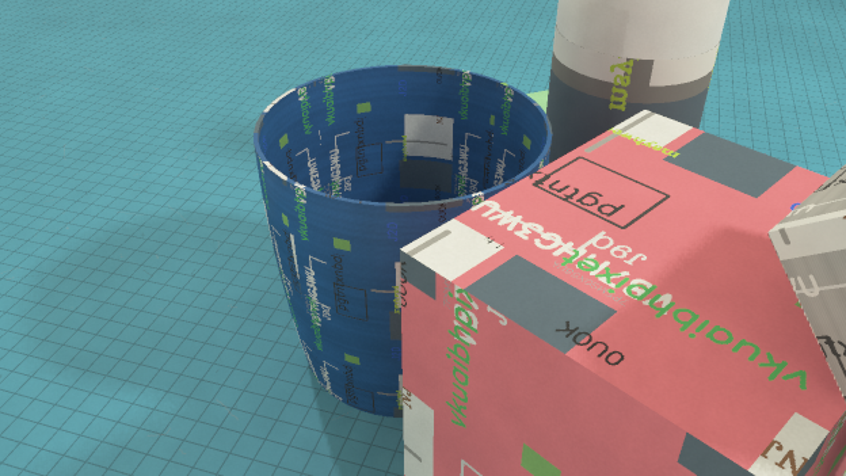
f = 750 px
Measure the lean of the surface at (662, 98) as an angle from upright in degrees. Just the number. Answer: 0
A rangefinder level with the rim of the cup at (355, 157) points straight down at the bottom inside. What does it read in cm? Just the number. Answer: 9.3
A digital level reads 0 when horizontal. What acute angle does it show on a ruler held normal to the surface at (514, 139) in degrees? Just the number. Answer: 2
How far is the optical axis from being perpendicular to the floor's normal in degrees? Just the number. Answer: 36
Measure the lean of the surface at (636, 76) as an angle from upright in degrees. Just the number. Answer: 0
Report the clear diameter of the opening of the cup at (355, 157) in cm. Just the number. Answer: 9.5
